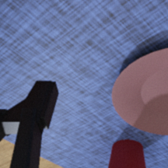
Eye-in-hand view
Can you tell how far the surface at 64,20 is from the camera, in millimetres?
252 millimetres
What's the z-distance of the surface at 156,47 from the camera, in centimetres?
25.7 centimetres
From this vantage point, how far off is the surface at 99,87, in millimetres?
325 millimetres
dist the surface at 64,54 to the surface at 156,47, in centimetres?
11.0 centimetres
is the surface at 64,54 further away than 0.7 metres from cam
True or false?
False
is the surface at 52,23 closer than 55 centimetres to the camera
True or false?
True
